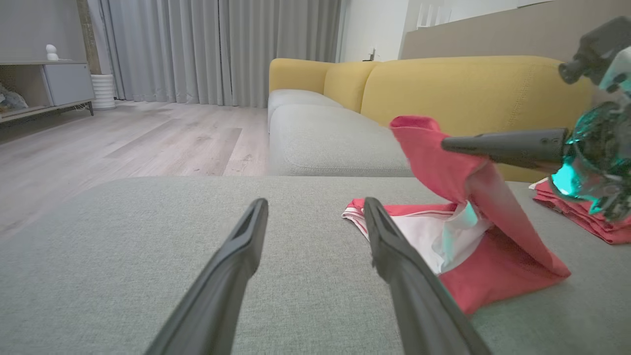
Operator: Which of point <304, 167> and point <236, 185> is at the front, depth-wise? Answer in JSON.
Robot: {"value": "point <236, 185>"}
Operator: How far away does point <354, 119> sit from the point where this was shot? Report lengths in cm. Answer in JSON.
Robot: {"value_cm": 119.4}
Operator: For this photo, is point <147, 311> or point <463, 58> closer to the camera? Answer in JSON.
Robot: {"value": "point <147, 311>"}
